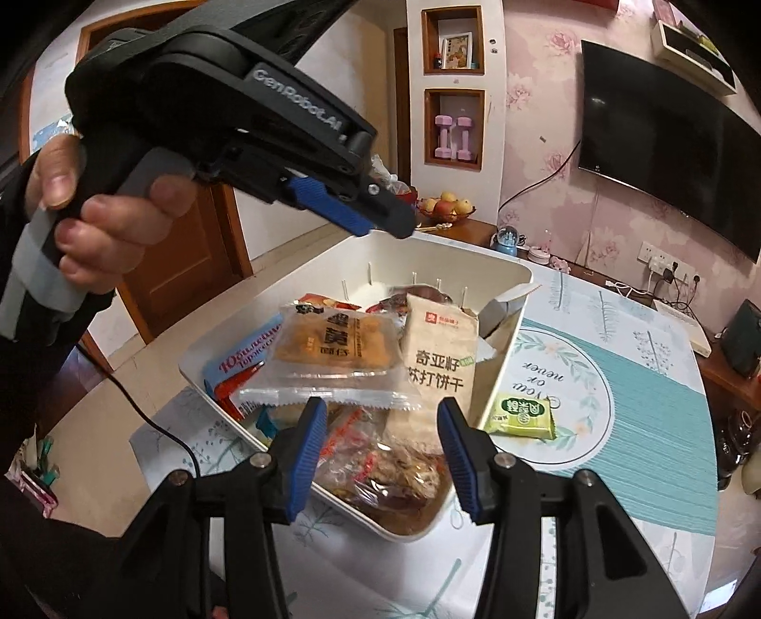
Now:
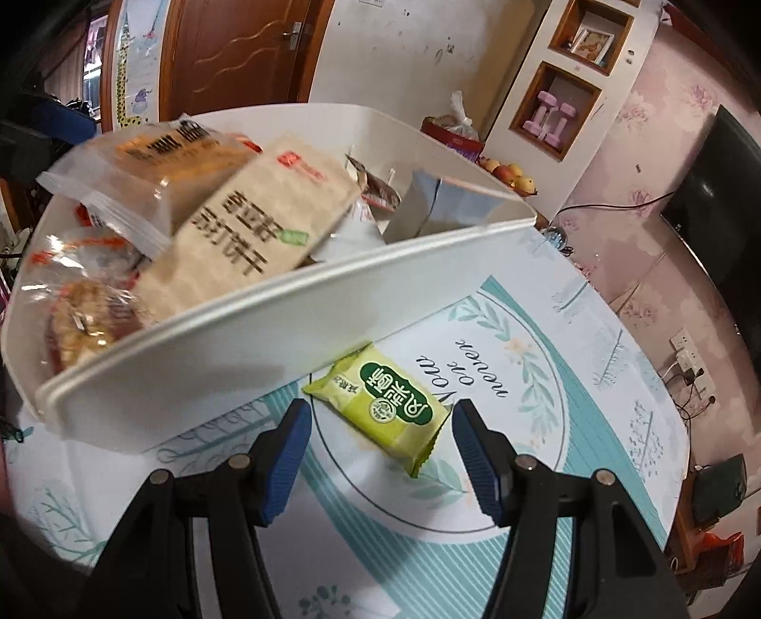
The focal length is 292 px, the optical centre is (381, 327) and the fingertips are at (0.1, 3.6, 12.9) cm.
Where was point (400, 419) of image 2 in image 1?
[533, 417]
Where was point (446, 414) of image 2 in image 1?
[548, 403]
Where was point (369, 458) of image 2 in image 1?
[529, 445]
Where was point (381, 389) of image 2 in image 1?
[516, 409]
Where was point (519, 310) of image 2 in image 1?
[540, 326]
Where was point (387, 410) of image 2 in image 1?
[525, 416]
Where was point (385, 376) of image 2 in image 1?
[513, 402]
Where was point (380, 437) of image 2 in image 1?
[530, 430]
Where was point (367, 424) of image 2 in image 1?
[522, 429]
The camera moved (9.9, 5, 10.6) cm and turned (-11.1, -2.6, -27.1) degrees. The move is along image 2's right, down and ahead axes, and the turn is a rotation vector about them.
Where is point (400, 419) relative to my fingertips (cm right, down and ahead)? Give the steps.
Match in image 1: (533, 417)
Lens distortion: too large to triangulate
Depth ≈ 14.2 cm
Right of the camera = (x - centre x) · depth / focal length = (400 - 381) · 14.2 / 292 = 0.9 cm
Down from the camera = (y - centre y) · depth / focal length = (419 - 327) · 14.2 / 292 = 4.5 cm
Offset = (right, down, depth) - fingertips = (0.9, 4.5, 14.2) - (0.1, 3.6, 12.9) = (0.8, 0.9, 1.3) cm
Between the fingers? maybe
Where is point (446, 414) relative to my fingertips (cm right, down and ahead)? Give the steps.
Match in image 1: (548, 403)
Lens distortion: too large to triangulate
Depth ≈ 14.8 cm
Right of the camera ≈ 3.5 cm
Down from the camera ≈ 4.6 cm
Offset = (right, down, depth) - fingertips = (3.5, 4.6, 14.8) - (0.1, 3.6, 12.9) = (3.4, 1.0, 1.9) cm
Between the fingers? no
